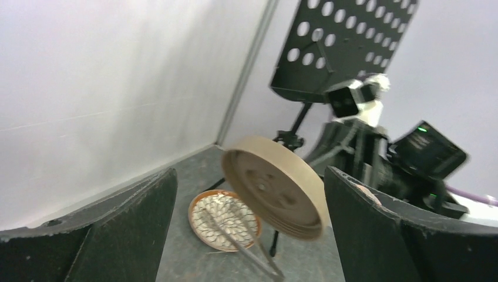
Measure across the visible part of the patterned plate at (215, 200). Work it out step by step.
True size ≈ 20.0 cm
Opposite edges: (197, 195), (247, 247)
Size in the image = √((247 − 197)² + (247 − 195)²) = 72 px
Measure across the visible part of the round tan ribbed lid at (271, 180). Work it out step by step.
True size ≈ 10.3 cm
Opposite edges: (229, 148), (328, 224)
Size in the image = √((328 − 229)² + (224 − 148)²) = 125 px
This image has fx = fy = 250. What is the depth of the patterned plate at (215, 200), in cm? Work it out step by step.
Depth = focal length × true size / size in the image = 250 × 20.0 / 72 = 69.4 cm
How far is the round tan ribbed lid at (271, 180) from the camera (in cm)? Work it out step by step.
Depth = focal length × true size / size in the image = 250 × 10.3 / 125 = 20.6 cm
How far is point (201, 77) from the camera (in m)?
0.77
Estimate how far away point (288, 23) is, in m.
0.82
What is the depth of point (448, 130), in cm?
69.3
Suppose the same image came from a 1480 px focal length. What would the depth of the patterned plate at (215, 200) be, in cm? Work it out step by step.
Depth = focal length × true size / size in the image = 1480 × 20.0 / 72 = 411.1 cm
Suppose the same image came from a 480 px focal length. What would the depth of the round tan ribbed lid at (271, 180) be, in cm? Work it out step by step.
Depth = focal length × true size / size in the image = 480 × 10.3 / 125 = 39.6 cm
